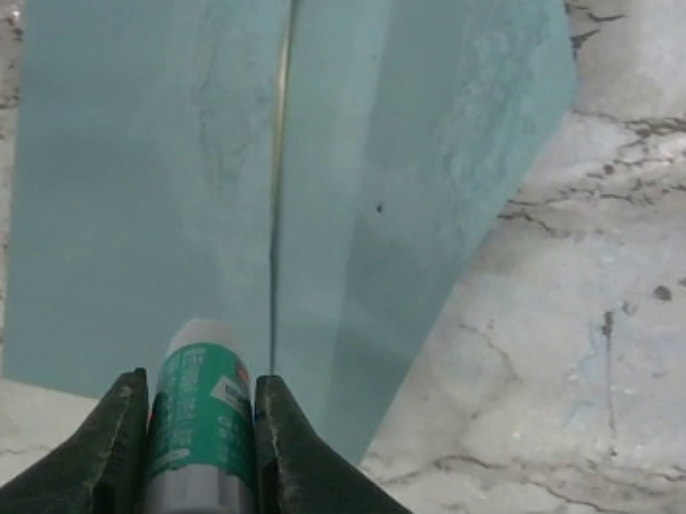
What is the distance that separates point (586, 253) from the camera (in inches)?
8.66

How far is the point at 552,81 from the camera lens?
184 millimetres

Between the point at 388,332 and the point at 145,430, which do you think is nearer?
the point at 145,430

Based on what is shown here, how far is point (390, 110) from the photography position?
8.62 inches

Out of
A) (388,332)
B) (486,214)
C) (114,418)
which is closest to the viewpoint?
(114,418)

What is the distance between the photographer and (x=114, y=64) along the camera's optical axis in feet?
0.741

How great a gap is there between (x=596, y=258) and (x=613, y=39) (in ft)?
0.192

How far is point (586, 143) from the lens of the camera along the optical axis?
0.710 feet

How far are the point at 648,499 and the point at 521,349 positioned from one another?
0.187ft

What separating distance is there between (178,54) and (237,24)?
0.066 feet

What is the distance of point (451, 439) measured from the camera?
0.756 ft

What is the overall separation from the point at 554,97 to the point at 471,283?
61 millimetres

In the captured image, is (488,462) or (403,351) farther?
(488,462)

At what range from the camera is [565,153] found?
0.714ft

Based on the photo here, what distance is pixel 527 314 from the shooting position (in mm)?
224

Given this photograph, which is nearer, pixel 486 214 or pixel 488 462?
pixel 486 214

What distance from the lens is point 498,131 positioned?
0.188 metres

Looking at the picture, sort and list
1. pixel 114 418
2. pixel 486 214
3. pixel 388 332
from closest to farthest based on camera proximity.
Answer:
pixel 114 418 < pixel 486 214 < pixel 388 332

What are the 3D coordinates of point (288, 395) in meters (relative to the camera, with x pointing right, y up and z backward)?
(-0.010, -0.024, -0.130)

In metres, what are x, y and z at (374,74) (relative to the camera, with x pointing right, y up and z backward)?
(0.008, 0.051, -0.219)

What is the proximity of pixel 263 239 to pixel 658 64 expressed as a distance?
4.57 inches

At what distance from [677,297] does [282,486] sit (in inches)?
6.40

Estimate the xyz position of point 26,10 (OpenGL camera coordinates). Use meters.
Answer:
(-0.098, 0.077, -0.227)
